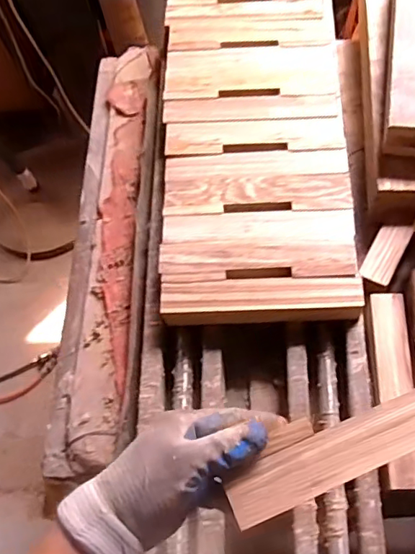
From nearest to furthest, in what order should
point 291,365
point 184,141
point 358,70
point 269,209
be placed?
point 291,365, point 269,209, point 184,141, point 358,70

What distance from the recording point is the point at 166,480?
34.5cm

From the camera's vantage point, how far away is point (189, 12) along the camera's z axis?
879mm

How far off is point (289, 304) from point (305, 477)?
295mm

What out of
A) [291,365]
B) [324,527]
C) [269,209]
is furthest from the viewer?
[269,209]

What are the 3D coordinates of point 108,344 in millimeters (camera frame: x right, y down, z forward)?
(-138, 98, 747)

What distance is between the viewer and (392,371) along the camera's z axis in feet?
2.044

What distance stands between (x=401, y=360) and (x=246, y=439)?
33.6 centimetres

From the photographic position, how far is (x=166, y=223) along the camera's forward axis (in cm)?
71.3

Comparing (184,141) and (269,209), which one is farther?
(184,141)

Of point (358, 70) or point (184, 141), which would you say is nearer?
point (184, 141)

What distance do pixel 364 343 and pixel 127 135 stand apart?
523 mm

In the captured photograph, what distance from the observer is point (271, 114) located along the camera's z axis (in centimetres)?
78.3

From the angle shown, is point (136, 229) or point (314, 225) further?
point (136, 229)

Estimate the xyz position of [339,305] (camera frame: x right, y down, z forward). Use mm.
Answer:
(164, 36, 630)

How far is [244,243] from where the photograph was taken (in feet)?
2.242

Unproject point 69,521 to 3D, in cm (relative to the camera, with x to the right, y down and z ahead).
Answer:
(-9.0, 16.1, 33.5)

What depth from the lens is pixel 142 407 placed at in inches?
25.24

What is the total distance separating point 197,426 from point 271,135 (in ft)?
1.624

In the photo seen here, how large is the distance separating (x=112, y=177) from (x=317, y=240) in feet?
1.238

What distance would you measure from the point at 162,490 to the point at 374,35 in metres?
0.773

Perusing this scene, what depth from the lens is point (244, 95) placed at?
2.637ft

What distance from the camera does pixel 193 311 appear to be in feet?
2.156
